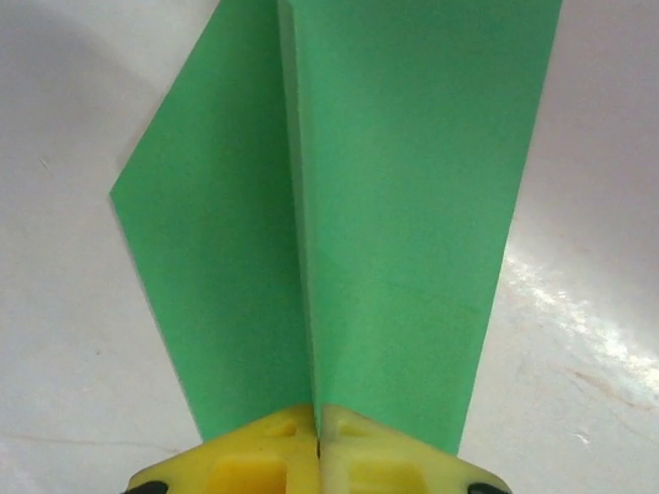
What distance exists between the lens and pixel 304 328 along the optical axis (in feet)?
0.37

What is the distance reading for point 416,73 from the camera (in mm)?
139

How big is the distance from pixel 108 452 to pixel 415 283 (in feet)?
0.26

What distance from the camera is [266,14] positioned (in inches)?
5.76

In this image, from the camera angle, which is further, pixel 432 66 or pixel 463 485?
pixel 432 66

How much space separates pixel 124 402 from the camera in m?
0.11

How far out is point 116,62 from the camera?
0.14m

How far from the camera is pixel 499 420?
10.7 cm

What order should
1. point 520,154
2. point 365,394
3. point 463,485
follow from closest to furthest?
point 463,485 → point 365,394 → point 520,154

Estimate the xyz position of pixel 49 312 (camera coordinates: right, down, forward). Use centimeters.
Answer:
(-6.7, 1.6, 11.3)

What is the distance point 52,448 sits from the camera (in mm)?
102

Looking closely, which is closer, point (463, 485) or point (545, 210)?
point (463, 485)

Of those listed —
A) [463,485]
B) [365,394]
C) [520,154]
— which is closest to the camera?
[463,485]

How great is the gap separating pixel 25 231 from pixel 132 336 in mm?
41

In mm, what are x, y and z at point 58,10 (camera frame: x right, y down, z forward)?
(-84, -74, 149)

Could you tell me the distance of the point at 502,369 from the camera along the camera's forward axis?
0.363 ft

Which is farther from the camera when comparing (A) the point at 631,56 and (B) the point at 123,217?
(A) the point at 631,56

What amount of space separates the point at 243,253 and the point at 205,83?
53 millimetres

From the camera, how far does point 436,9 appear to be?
14.8cm

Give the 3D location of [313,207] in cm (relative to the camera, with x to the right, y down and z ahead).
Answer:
(-0.4, -1.0, 12.3)

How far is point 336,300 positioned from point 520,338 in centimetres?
4.3

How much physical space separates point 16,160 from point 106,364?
6.3cm
